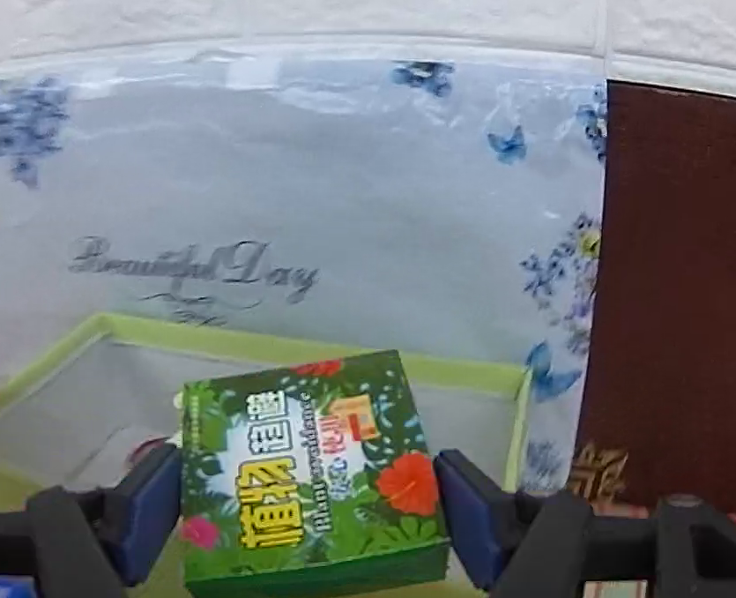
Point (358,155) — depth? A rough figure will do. The depth is 13 inches.
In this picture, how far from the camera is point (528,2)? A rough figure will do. 12 inches or so.
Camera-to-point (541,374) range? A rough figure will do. About 14 inches.
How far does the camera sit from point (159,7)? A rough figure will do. Maybe 14 inches.
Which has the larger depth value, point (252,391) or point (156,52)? The farther one is point (156,52).
